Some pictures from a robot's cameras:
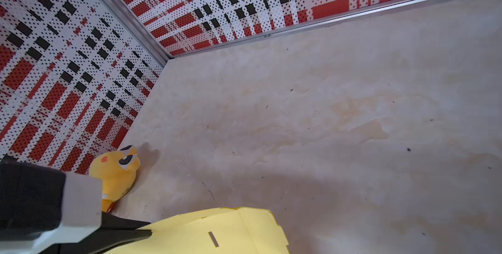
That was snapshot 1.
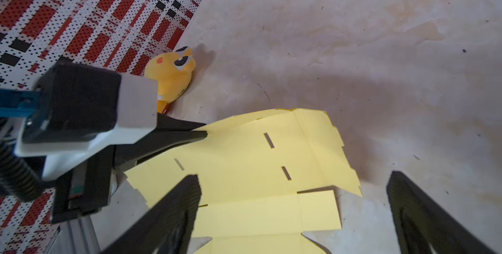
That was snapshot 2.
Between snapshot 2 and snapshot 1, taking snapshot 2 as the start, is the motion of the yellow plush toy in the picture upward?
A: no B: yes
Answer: A
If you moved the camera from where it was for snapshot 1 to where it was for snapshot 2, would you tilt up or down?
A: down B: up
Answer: A
